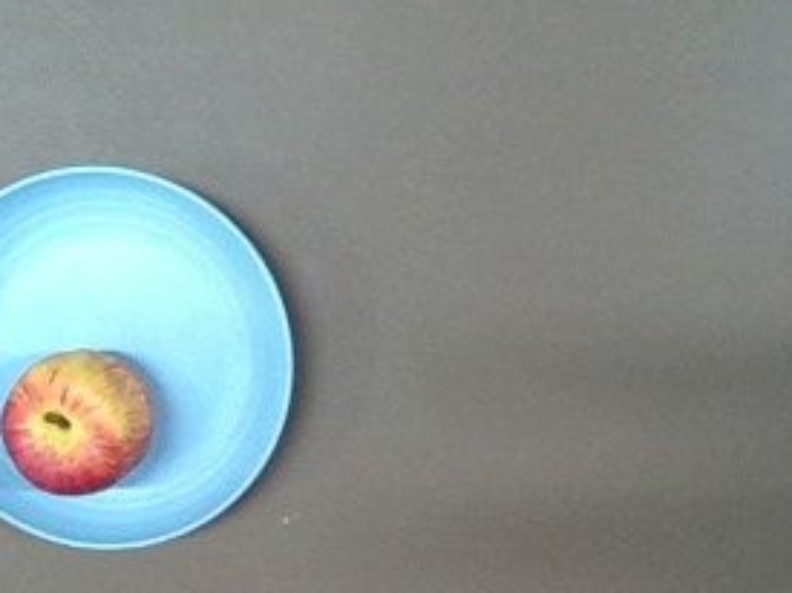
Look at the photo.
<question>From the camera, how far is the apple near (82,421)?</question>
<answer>0.540 m</answer>
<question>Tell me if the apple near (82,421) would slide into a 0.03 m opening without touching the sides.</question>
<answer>no</answer>
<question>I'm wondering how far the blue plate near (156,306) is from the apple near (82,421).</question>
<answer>0.082 m</answer>
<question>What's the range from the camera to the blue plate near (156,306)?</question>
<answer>0.587 m</answer>
